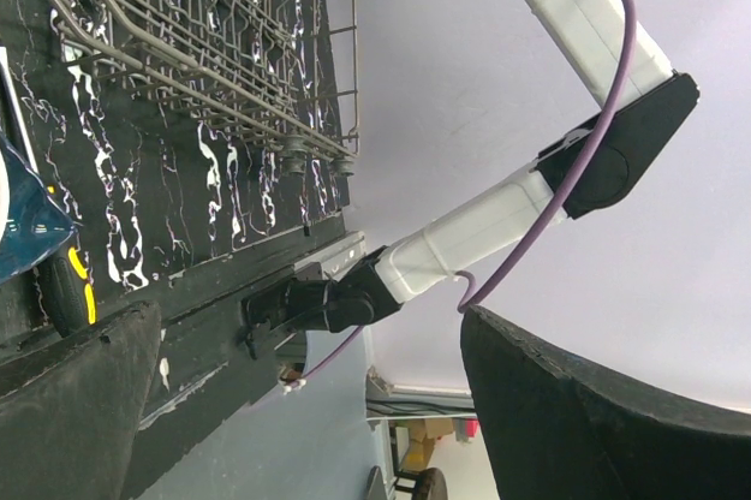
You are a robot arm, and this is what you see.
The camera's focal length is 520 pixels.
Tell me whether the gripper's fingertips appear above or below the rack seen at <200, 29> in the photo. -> below
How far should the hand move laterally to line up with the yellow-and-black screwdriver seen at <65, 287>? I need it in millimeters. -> 159 mm to the left
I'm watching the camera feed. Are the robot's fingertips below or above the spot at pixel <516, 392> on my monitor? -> above
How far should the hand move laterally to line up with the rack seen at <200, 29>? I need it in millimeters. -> 110 mm to the left
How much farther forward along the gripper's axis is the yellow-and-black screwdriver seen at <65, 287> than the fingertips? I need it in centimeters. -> 11.2 cm
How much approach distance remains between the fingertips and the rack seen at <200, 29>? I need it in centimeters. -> 40.1 cm
